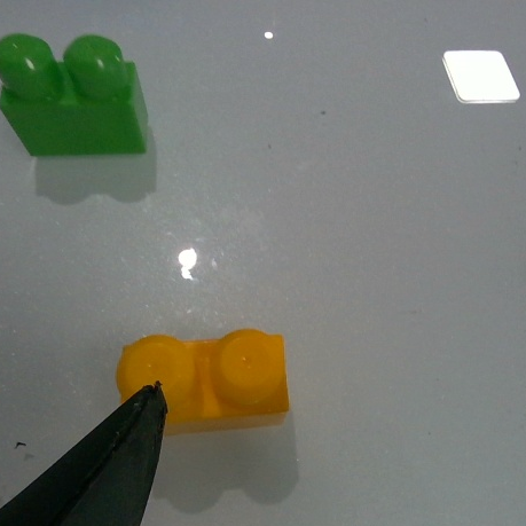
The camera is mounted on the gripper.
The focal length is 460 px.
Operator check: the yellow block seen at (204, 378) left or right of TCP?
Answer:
Left.
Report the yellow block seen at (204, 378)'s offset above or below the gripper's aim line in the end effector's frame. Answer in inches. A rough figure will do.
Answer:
2in down.
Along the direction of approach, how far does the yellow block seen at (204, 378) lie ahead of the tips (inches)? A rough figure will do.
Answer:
Roughly 2in.
